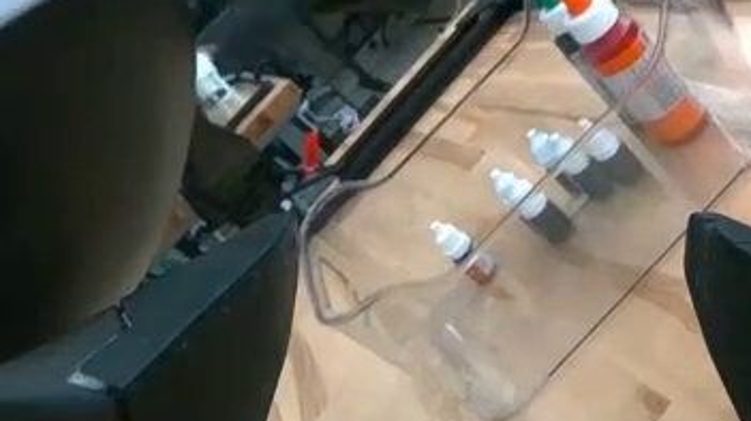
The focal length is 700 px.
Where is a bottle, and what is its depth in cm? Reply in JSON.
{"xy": [619, 48], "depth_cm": 37.9}
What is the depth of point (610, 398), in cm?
31.2
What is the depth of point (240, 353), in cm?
8.1
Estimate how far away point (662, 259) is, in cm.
35.0
